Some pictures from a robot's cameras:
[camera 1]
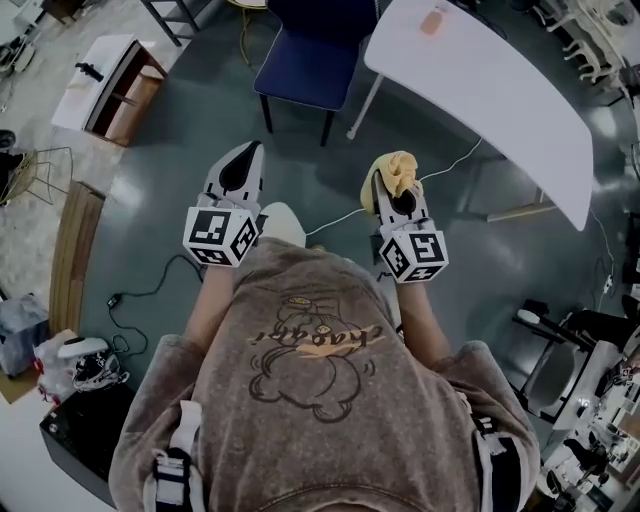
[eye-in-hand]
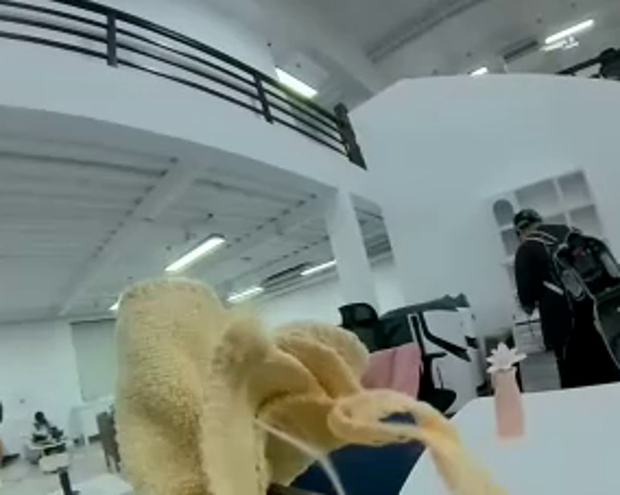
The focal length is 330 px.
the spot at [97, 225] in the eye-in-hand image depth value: 2.89 meters.
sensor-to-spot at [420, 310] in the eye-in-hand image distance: 2.41 meters.
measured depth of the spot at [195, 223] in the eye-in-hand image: 3.65 meters.
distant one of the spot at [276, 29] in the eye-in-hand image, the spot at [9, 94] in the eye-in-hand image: The spot at [276, 29] in the eye-in-hand image.
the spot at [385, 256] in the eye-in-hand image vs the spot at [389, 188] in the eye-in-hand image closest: The spot at [389, 188] in the eye-in-hand image.
